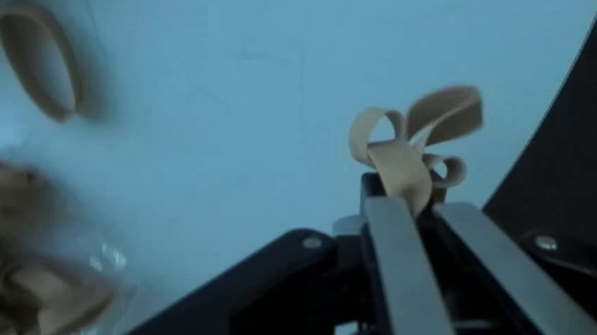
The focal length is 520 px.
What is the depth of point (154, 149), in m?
0.261
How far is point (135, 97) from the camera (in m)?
0.244
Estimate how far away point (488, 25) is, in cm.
23.9
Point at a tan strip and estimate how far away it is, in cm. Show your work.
Position in the image: (21, 12)
Endpoints: (14, 3), (71, 115)
Span in the image = √((71 - 14)² + (115 - 3)²) = 126 px
Real span ≈ 5.4 cm
Distance from the camera = focal length × real span / span in the image = 520 × 5.4 / 126 = 22.3 cm
